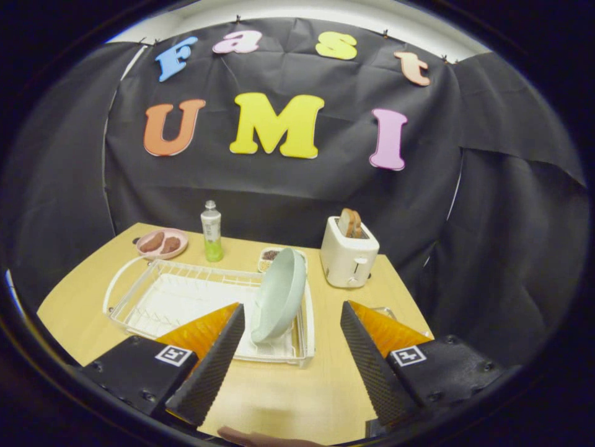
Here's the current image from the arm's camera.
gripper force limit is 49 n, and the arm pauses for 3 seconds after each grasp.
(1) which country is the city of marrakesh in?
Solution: it's in morocco
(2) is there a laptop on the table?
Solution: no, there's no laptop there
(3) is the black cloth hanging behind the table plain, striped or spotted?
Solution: plain
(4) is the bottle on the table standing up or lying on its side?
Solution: the bottle is standing upright.
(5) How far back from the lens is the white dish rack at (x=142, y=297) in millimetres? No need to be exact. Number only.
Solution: 359
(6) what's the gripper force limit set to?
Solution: the gripper force limit is 49 n.
